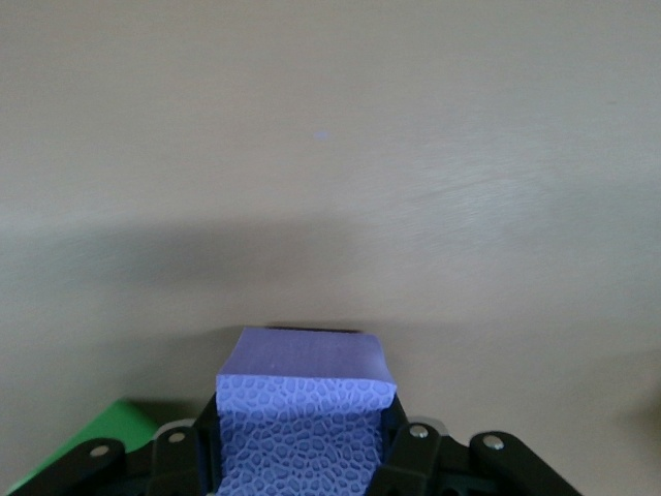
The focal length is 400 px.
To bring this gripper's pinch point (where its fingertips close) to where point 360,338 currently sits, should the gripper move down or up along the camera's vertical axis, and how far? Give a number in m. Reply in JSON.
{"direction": "up", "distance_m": 0.021}

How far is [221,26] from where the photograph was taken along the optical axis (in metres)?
0.19

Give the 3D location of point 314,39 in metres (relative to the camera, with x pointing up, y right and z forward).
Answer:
(0.099, -0.009, 0.188)

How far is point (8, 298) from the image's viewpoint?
0.614 feet

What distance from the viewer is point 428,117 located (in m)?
0.19

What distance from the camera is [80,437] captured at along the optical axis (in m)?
0.17

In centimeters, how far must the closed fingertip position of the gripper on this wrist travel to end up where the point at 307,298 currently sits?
4.7

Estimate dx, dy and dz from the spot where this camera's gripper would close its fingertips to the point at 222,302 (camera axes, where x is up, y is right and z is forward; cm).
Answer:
(3.5, -4.2, 2.8)

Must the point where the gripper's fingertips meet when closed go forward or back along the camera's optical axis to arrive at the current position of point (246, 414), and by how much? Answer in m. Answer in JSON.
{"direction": "back", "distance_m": 0.036}

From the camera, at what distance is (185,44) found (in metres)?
0.18

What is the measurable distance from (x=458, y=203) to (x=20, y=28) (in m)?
0.22

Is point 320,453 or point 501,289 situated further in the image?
point 501,289

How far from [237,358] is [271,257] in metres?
0.06

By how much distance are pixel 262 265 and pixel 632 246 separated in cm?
18.5

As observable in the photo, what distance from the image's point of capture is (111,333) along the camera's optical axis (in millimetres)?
190

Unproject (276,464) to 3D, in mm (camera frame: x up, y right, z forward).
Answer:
(-68, -18, 125)

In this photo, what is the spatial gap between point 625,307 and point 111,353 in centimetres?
25.6

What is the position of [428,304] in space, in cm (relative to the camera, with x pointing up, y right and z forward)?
(-2.7, 4.7, 19.6)

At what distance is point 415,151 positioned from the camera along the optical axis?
192 mm

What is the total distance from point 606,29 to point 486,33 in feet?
0.20

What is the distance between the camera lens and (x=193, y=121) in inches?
7.37

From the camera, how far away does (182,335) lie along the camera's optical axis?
0.19 m

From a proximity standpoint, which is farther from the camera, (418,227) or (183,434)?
(418,227)

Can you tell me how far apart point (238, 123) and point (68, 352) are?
0.447 feet
